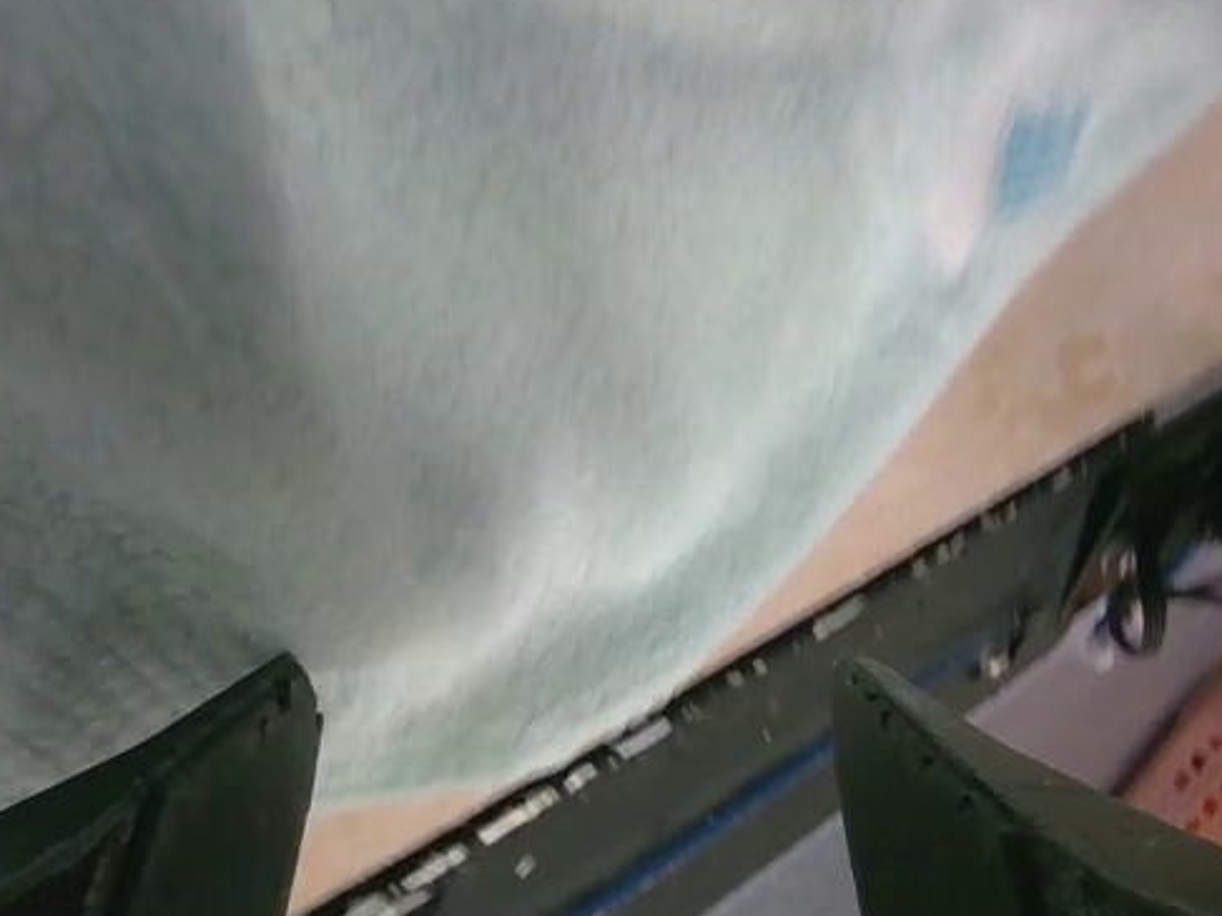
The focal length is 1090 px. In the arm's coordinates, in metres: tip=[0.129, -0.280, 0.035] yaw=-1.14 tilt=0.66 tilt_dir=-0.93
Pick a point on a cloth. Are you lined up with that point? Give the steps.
Cloth: at (141, 312)
Going straight down, the gripper lands at: (473, 586)
Offset right in the picture ~ -0.036 m
Offset up in the picture ~ 0.059 m
Picture right, in the arm's axes = (cos(yaw), sin(yaw)) = (cos(-1.14), sin(-1.14)) = (0.418, -0.909)
Picture up, in the arm's axes = (-sin(yaw), cos(yaw)) = (0.909, 0.418)
Move = offset right * picture right + offset up * picture up = -0.036 * (0.418, -0.909) + 0.059 * (0.909, 0.418) = (0.039, 0.057) m
New position = tip + move = (0.129, -0.280) + (0.039, 0.057) = (0.168, -0.223) m
Length of the move = sqrt(0.039**2 + 0.057**2) = 0.069 m
Lined up (within 0.02 m)? 0.069 >= 0.02, so no
